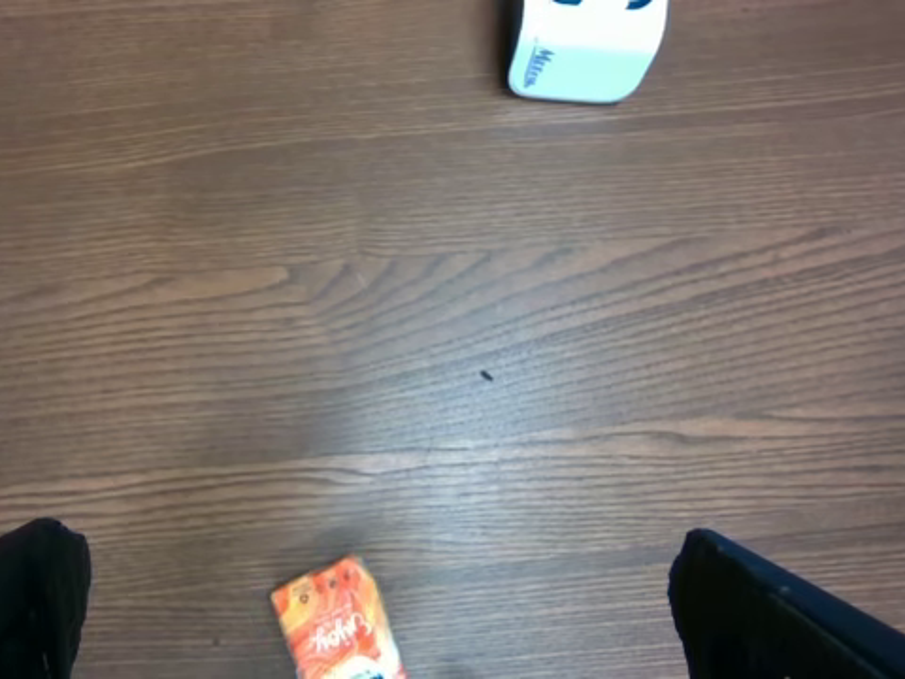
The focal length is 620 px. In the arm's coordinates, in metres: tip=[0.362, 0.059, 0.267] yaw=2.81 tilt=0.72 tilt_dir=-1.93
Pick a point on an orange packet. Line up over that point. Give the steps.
Orange packet: at (340, 623)
Going straight down, the gripper lands at: (356, 519)
Gap right in the image ≈ -0.008 m
Gap up in the image ≈ -0.051 m
Image right, in the arm's axes = (cos(yaw), sin(yaw)) = (cos(2.81), sin(2.81)) = (-0.946, 0.326)
Image up, in the arm's axes = (-sin(yaw), cos(yaw)) = (-0.326, -0.946)
Move = gap right * image right + gap up * image up = -0.008 * (-0.946, 0.326) + (-0.051) * (-0.326, -0.946) = (0.024, 0.046) m
Target = tip + move = (0.362, 0.059) + (0.024, 0.046) = (0.386, 0.105) m
Distance to move = sqrt(0.024^2 + 0.046^2) = 0.052 m
Lined up already (within 0.02 m)? 0.052 >= 0.02, so no
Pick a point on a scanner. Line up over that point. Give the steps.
Scanner: at (587, 46)
Going straight down, the gripper lands at: (356, 519)
Gap right in the image ≈ 0.140 m
Gap up in the image ≈ 0.288 m
Image right, in the arm's axes = (cos(yaw), sin(yaw)) = (cos(2.81), sin(2.81)) = (-0.946, 0.326)
Image up, in the arm's axes = (-sin(yaw), cos(yaw)) = (-0.326, -0.946)
Move = gap right * image right + gap up * image up = 0.140 * (-0.946, 0.326) + 0.288 * (-0.326, -0.946) = (-0.226, -0.227) m
Target = tip + move = (0.362, 0.059) + (-0.226, -0.227) = (0.136, -0.168) m
Distance to move = sqrt((-0.226)^2 + (-0.227)^2) = 0.320 m
Lined up already (within 0.02 m)? 0.320 >= 0.02, so no
